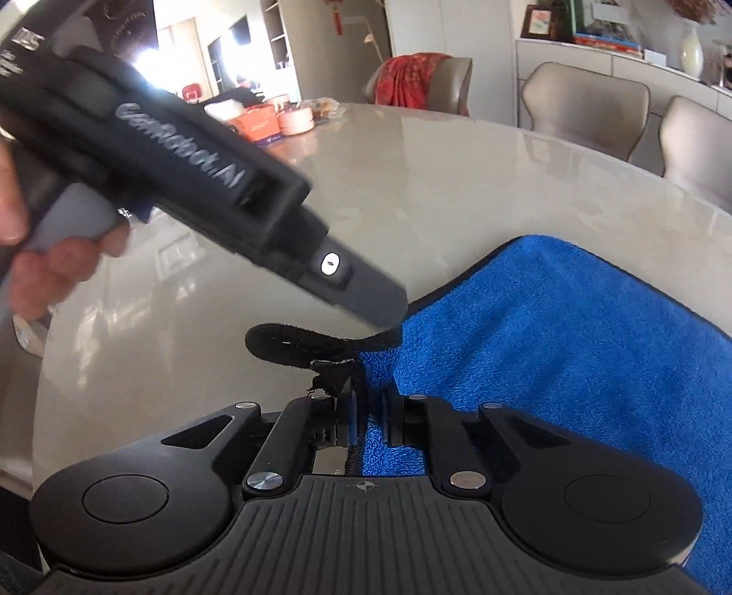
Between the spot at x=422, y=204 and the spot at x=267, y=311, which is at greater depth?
The spot at x=422, y=204.
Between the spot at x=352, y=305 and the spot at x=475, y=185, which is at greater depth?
The spot at x=475, y=185.
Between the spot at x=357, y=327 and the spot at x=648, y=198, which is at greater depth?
The spot at x=648, y=198.
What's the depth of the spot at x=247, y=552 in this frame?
0.039 m.
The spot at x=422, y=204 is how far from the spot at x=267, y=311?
0.213 m.
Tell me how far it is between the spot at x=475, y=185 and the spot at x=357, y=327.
0.263 m.
